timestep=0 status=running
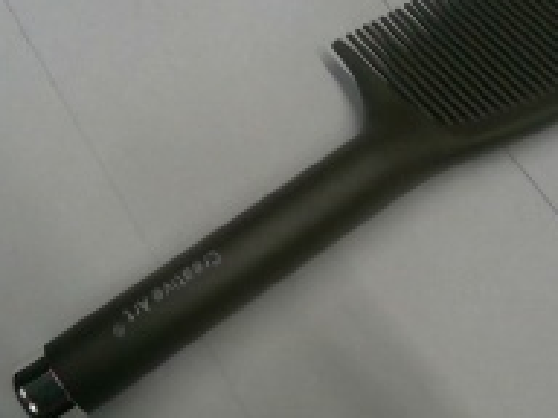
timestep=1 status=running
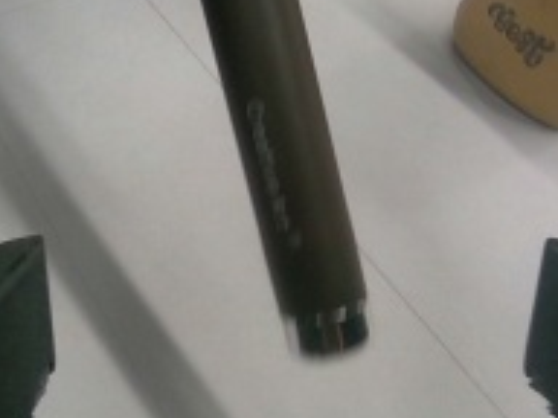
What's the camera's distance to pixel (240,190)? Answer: 24.3 centimetres
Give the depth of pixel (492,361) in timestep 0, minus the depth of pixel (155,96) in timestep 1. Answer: -11.3 centimetres
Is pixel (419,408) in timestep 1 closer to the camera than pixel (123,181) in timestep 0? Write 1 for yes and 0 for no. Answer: 0
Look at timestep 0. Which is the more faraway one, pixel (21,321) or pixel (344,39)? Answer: pixel (344,39)
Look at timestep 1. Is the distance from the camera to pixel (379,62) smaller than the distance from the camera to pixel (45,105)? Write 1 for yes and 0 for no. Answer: 0
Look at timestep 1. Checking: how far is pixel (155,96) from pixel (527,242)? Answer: 15.9 centimetres
